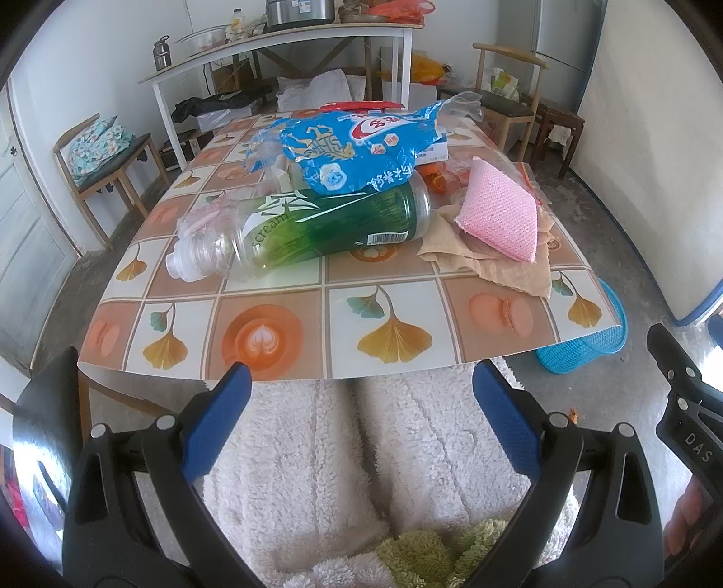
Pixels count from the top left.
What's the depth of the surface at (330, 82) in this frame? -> Approximately 129.0cm.
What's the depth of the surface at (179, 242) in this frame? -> Approximately 20.2cm.
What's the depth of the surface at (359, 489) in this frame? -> Approximately 18.9cm.
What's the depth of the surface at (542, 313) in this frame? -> Approximately 21.1cm.
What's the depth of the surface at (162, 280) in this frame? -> Approximately 24.5cm.
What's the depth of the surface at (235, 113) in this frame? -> Approximately 104.8cm.
